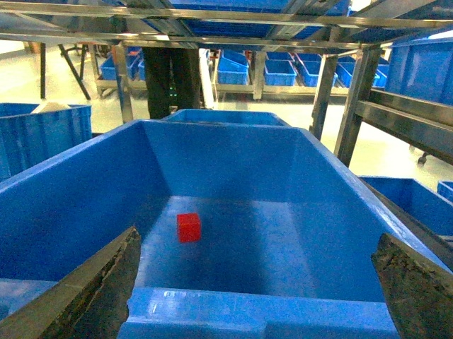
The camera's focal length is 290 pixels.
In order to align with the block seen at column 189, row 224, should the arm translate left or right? Left
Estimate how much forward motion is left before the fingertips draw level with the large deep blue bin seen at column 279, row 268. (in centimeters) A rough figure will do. About 23 cm
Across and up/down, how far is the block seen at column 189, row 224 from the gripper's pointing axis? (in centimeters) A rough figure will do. 9 cm to the left, 23 cm down
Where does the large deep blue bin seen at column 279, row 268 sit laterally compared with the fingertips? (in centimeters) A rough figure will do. 6 cm to the right
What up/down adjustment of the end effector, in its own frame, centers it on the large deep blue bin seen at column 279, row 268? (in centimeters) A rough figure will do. 27 cm down
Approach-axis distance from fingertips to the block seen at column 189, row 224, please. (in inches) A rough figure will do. About 11 in
